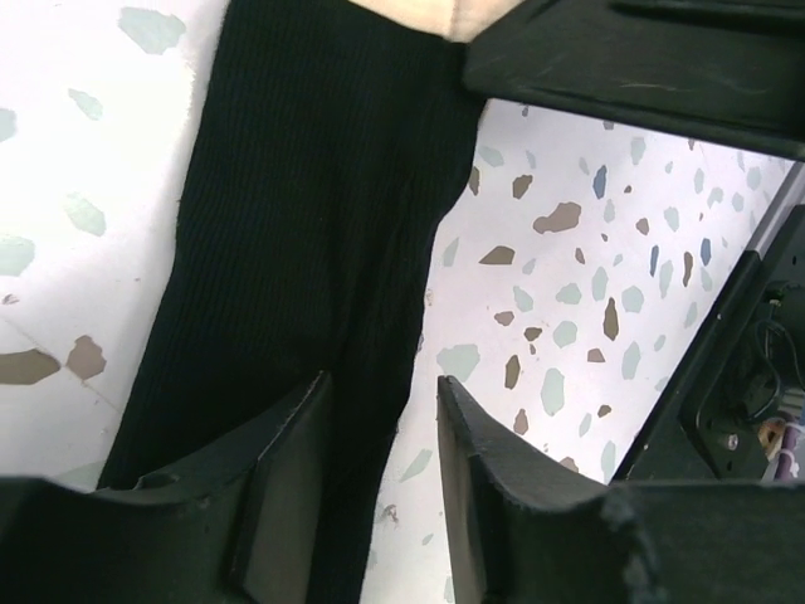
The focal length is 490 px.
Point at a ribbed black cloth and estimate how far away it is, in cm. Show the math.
Pixel: (331, 162)
Opposite edges: (175, 260), (420, 326)
Size in pixels = sqrt((420 - 175)^2 + (326 - 260)^2) = 254 px
Actual size ≈ 7.9 cm
Distance from the camera = focal length * actual size / size in pixels = 490 * 7.9 / 254 = 15.2 cm
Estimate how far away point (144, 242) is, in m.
0.126
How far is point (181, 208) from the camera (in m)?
0.129
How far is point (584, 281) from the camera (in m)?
0.224
